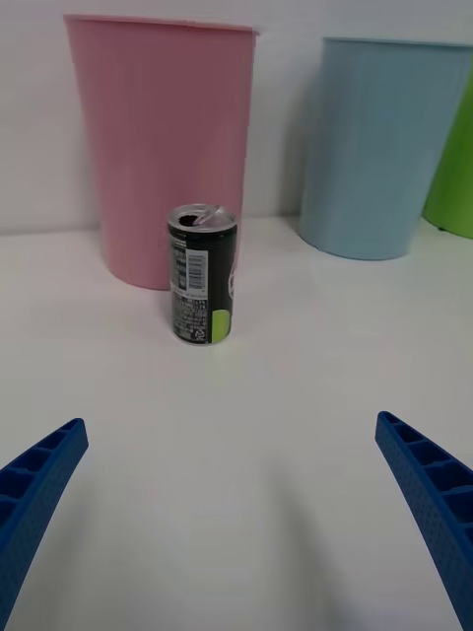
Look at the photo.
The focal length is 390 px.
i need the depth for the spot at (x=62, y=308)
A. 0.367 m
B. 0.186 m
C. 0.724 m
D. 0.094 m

A.

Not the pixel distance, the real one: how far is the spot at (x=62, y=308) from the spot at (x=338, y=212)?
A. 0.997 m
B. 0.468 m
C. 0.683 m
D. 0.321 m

D.

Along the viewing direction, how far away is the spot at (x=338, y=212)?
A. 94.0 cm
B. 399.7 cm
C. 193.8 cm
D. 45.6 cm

D.

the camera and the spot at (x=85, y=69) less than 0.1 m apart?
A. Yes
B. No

B.

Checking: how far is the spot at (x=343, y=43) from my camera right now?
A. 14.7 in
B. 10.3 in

A.

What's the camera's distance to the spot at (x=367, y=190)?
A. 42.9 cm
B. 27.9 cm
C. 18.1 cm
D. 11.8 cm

A.

